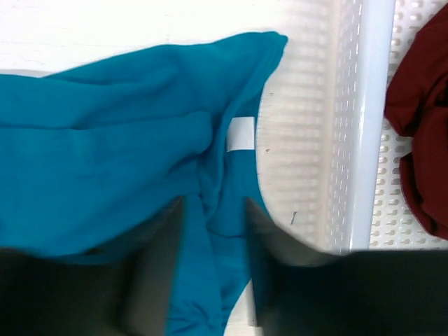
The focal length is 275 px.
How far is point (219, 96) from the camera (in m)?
0.205
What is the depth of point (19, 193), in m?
0.209
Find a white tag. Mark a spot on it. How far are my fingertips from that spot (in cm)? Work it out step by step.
Where the fingertips would meet: pixel (212, 202), depth ≈ 14.9 cm
White tag: pixel (241, 133), depth ≈ 21.3 cm
Ahead = object depth - fingertip depth = 21.3 - 14.9 = 6.4 cm
Right of the fingertips ≈ 1.9 cm
Down from the fingertips ≈ -4.6 cm
Total distance = √(ahead² + right² + down²) = √(6.4² + 1.9² + (-4.6)²) = 8.1 cm
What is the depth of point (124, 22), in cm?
19.6
